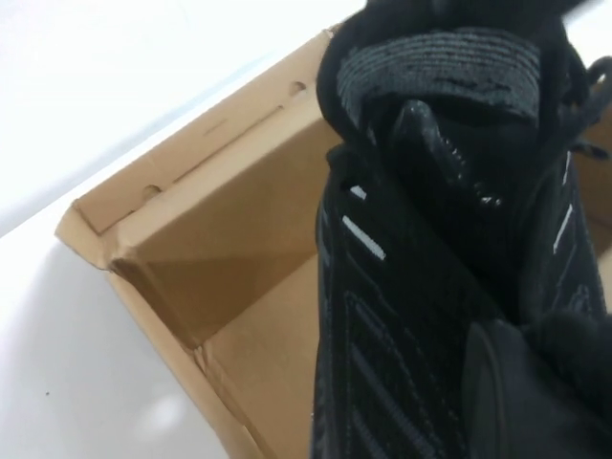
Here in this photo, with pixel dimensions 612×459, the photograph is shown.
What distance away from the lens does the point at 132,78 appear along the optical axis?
63.8 centimetres

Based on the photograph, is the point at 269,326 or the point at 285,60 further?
the point at 285,60

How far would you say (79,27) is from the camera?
1.885 feet

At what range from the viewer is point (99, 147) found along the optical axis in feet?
2.173

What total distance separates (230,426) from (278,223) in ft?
0.632

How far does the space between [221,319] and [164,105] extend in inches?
12.50

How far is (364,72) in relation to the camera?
0.136m

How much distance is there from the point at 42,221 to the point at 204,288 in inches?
11.42

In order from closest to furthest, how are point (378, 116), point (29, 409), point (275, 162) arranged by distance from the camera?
point (378, 116) < point (275, 162) < point (29, 409)

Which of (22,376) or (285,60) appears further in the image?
(285,60)

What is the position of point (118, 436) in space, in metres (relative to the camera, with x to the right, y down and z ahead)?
(-0.142, 0.150, 0.451)

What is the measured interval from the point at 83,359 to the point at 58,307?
73 mm

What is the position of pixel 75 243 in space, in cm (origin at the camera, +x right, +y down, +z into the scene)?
(-15.7, 0.1, 40.5)

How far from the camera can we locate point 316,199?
467 millimetres

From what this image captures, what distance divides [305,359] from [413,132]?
32.7 cm

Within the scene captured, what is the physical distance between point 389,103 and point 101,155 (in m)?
0.589

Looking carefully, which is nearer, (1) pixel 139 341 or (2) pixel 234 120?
(1) pixel 139 341

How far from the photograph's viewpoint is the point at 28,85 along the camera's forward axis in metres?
0.578

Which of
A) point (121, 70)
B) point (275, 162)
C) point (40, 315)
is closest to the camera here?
point (275, 162)

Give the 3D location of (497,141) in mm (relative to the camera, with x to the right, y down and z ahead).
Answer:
(46, -24, 137)

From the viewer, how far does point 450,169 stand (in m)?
0.139

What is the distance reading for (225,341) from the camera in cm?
47.0

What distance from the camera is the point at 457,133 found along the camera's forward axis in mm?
139
